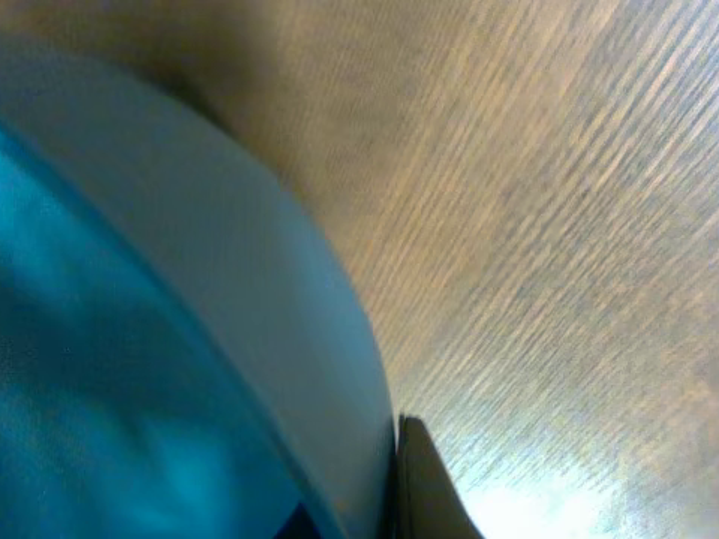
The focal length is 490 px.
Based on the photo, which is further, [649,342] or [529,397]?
[529,397]

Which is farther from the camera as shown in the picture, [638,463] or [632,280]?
[638,463]

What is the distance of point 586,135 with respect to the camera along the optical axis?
0.12 m

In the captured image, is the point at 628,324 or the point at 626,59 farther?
the point at 628,324

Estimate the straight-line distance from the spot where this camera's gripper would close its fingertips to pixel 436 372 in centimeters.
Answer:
7.6

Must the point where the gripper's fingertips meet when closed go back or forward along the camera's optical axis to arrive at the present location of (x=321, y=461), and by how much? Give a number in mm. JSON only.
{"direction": "back", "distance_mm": 35}

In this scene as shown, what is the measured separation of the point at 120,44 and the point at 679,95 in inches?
6.11

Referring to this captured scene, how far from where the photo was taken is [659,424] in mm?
149

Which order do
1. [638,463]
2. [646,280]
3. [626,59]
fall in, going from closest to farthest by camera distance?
[626,59]
[646,280]
[638,463]

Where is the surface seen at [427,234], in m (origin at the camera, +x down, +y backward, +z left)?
(-0.011, -0.145, -0.020)

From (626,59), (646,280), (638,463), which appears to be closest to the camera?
(626,59)

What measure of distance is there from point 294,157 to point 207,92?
0.03 m

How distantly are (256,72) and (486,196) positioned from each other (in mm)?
74

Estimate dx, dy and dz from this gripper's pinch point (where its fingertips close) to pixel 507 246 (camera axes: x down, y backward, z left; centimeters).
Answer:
(-4.1, -4.4, -4.1)

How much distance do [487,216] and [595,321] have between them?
45 mm

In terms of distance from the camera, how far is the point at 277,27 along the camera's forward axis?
0.13 metres

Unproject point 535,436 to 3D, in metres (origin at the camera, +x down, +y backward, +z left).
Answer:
(0.057, -0.165, -0.061)

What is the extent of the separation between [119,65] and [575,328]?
162 millimetres

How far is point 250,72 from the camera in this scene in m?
0.14

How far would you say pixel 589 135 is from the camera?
119 mm

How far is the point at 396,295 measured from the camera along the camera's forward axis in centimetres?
15.8

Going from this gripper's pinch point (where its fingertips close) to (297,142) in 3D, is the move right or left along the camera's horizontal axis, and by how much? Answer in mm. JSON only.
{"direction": "left", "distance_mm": 20}

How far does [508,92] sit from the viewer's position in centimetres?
12.1

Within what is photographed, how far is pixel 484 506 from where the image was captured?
0.617 feet

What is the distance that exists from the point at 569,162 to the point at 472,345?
0.211ft

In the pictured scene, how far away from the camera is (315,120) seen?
0.14 m

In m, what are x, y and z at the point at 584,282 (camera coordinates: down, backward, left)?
(0.004, -0.136, -0.064)
